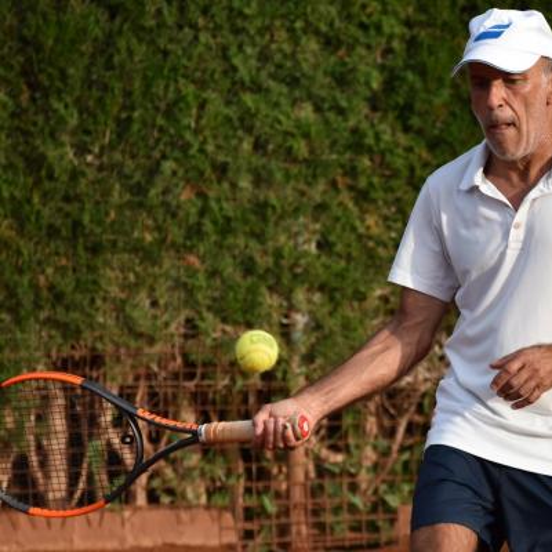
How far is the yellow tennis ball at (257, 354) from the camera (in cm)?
1122.7
